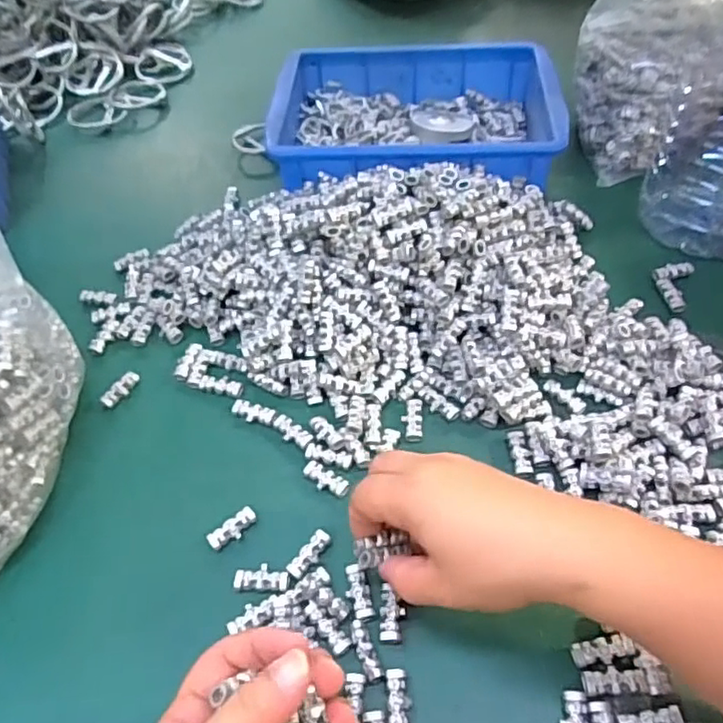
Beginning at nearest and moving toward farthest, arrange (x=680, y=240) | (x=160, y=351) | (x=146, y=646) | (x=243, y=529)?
(x=146, y=646)
(x=243, y=529)
(x=160, y=351)
(x=680, y=240)

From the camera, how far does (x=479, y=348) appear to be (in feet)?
1.42

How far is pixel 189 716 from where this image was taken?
261 millimetres

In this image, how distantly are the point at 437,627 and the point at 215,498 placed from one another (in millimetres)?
152

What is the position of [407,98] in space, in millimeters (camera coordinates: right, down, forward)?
(46, -261, 624)

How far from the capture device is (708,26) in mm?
555

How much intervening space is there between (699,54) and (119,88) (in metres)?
0.58

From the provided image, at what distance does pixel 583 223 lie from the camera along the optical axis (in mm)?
517

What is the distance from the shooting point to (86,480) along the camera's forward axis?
0.40m

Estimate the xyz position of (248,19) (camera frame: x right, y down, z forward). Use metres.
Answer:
(-0.147, -0.446, 0.820)

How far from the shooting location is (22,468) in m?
0.36

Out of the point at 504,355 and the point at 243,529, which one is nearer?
the point at 243,529

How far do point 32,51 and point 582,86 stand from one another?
59.4cm

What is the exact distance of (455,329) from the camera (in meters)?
0.43

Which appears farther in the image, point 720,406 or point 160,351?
point 160,351

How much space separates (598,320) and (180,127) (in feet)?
1.56

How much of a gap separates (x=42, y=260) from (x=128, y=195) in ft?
0.36

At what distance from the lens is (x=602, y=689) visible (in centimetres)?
30.4

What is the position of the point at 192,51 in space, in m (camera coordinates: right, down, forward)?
(-0.206, -0.378, 0.765)

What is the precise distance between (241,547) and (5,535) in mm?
132

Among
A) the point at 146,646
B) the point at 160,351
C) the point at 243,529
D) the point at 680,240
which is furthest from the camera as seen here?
the point at 680,240

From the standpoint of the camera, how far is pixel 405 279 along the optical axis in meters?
0.45

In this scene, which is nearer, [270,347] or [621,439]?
[621,439]
